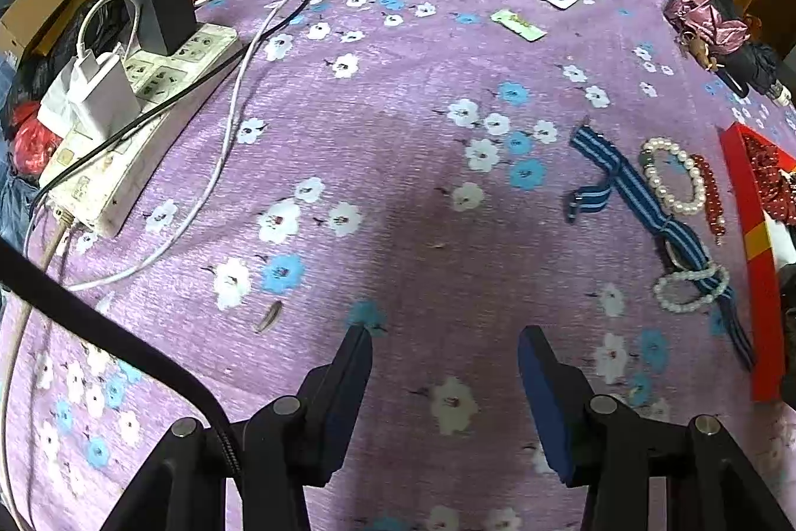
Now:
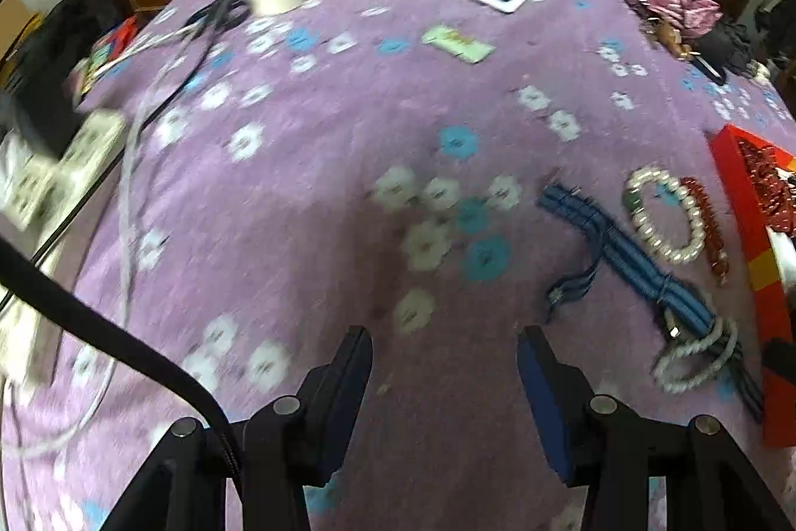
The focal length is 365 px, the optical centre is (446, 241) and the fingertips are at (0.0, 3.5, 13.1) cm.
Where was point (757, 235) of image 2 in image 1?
[753, 212]
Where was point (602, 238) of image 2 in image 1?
[617, 172]
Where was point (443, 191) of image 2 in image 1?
[498, 122]
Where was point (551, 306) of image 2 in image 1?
[572, 214]
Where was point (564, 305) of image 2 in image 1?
[583, 216]
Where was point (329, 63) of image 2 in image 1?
[415, 23]
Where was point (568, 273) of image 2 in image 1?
[588, 186]
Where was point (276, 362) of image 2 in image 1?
[349, 218]
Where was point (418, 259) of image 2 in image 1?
[475, 163]
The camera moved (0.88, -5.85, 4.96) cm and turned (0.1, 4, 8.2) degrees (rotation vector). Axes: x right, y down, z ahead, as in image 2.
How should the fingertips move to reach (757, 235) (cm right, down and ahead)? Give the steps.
Match in image 1: (753, 212)
Lens distortion: too large to triangulate
Depth ≈ 19.8 cm
Right of the camera ≈ 23.2 cm
Down from the camera ≈ -0.4 cm
From the fingertips = (right, down, depth) − fingertips = (23.2, -0.4, 19.8) − (0.0, 3.5, 13.1) = (23.2, -3.9, 6.7) cm
Would the fingertips close on that exact spot? no
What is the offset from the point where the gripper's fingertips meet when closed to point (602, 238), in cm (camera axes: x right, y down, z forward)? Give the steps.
Match in image 1: (617, 172)
Lens distortion: too large to triangulate
Depth ≈ 18.3 cm
Right of the camera ≈ 8.3 cm
Down from the camera ≈ -0.1 cm
From the fingertips = (right, down, depth) − fingertips = (8.3, -0.1, 18.3) − (0.0, 3.5, 13.1) = (8.3, -3.6, 5.2) cm
Would the fingertips close on that exact spot? no
